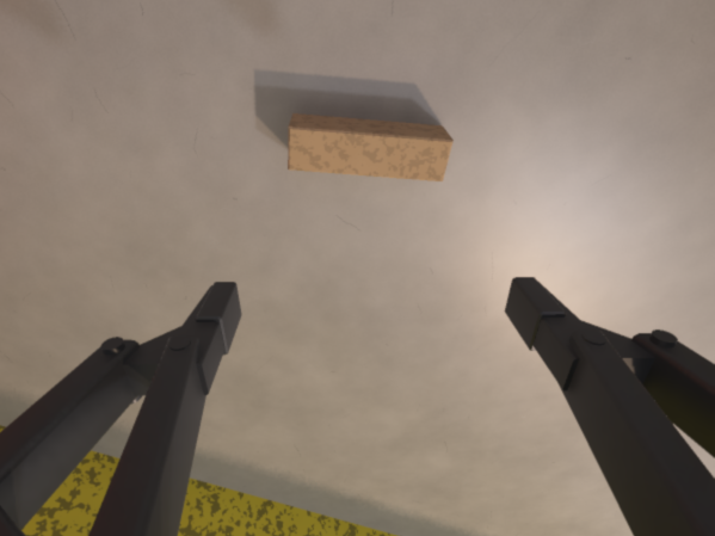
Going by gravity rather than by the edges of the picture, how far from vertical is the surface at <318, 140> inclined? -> 90 degrees
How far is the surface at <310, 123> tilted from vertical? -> 1 degree
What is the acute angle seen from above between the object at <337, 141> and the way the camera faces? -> 80 degrees
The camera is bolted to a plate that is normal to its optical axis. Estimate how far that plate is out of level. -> 36 degrees
